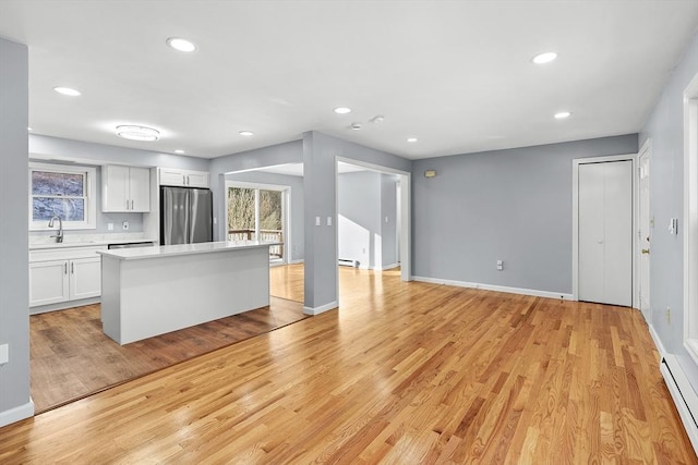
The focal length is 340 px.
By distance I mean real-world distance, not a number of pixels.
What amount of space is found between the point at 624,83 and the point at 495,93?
3.38 feet

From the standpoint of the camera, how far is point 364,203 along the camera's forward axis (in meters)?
8.39

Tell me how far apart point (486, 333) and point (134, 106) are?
436 centimetres

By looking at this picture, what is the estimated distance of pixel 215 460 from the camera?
178 cm

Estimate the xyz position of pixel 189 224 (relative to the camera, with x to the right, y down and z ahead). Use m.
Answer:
(-2.86, -0.14, 6.17)

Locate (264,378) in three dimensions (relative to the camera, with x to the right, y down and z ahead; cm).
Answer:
(-66, 115, 270)

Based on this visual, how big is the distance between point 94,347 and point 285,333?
1.82 metres

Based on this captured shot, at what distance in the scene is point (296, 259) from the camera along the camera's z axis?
9211mm

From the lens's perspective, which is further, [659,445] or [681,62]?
[681,62]

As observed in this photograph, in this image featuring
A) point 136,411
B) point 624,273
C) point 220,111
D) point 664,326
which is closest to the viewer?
point 136,411

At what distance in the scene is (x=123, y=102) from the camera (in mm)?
3387

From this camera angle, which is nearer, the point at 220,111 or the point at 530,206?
the point at 220,111

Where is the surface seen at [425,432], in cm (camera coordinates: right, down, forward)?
(45, 117, 201)

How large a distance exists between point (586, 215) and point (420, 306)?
109 inches

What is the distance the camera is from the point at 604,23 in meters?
2.04

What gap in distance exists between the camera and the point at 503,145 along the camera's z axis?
5379mm

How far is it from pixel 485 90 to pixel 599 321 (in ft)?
10.1

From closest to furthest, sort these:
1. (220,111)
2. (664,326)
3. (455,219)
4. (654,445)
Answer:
1. (654,445)
2. (664,326)
3. (220,111)
4. (455,219)

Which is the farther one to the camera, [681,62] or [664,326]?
[664,326]

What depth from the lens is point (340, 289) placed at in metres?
6.09

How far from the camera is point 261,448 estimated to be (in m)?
1.88

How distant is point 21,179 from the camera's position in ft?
7.17

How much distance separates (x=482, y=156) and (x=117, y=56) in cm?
521
